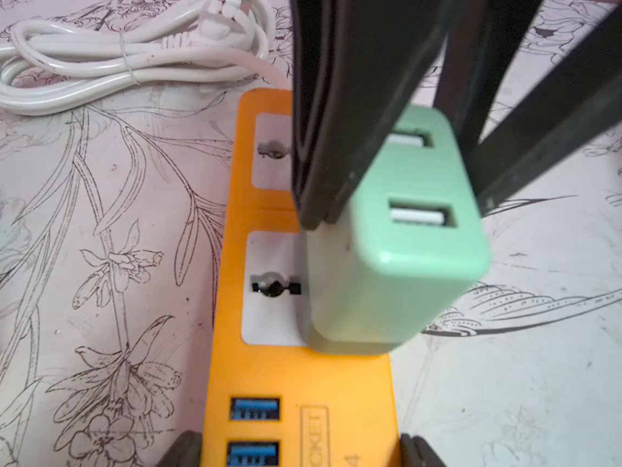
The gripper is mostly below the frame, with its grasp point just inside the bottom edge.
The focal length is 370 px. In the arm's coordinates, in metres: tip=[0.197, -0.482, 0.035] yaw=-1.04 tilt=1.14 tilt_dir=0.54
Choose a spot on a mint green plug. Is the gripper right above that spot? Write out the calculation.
Mint green plug: pixel (402, 255)
Going straight down, the gripper lands at: (304, 454)
Offset right in the picture ~ 0.018 m
Offset up in the picture ~ 0.017 m
Picture right, in the arm's axes = (cos(yaw), sin(yaw)) = (cos(-1.04), sin(-1.04)) = (0.506, -0.862)
Picture up, in the arm's axes = (-sin(yaw), cos(yaw)) = (0.862, 0.506)
Move = offset right * picture right + offset up * picture up = 0.018 * (0.506, -0.862) + 0.017 * (0.862, 0.506) = (0.024, -0.007) m
Goal = tip + move = (0.197, -0.482) + (0.024, -0.007) = (0.221, -0.489) m
Distance to move = sqrt(0.024**2 + (-0.007)**2) = 0.025 m
Lined up (within 0.02 m)? 0.025 >= 0.02, so no
